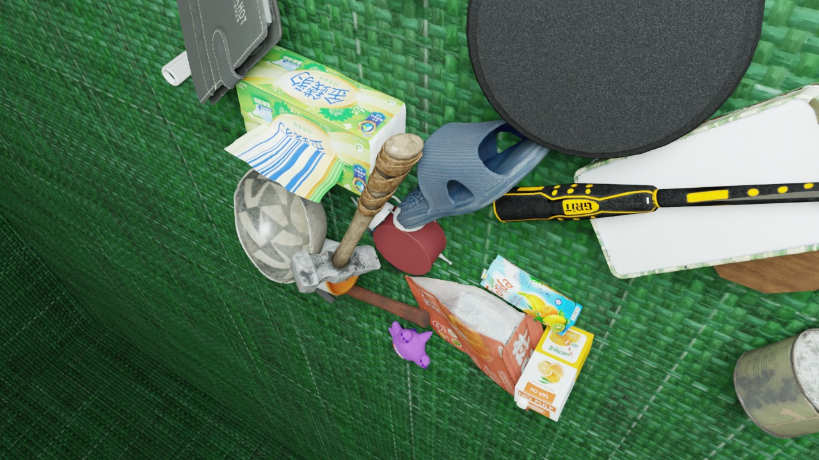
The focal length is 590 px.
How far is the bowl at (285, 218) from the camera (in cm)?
90.0
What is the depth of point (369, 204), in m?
0.646
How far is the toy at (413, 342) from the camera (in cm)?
103.0
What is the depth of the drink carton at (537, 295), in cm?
74.6
